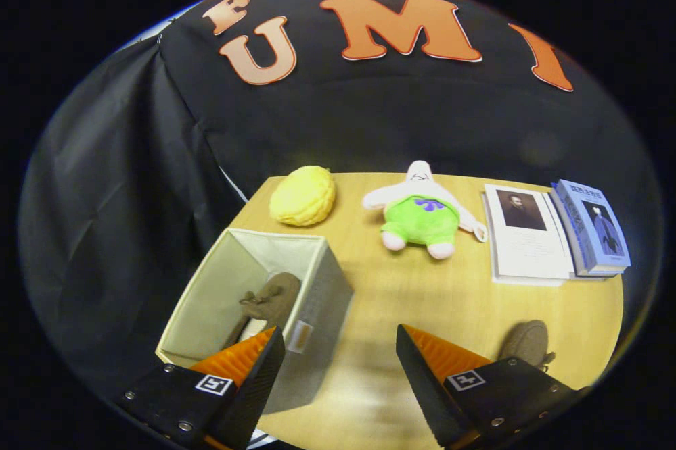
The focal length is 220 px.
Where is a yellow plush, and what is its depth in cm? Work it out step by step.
Location: (303, 195)
Edge pixels: (270, 196), (335, 196)
Apparent size = 335 - 270 = 65 px
Actual size: about 14.7 cm
Distance = focal length * actual size / apparent size = 220 * 14.7 / 65 = 49.8 cm
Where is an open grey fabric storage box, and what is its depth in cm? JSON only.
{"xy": [323, 304], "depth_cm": 26.3}
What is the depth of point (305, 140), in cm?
65.9
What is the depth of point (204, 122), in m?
0.658
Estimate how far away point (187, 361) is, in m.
0.224
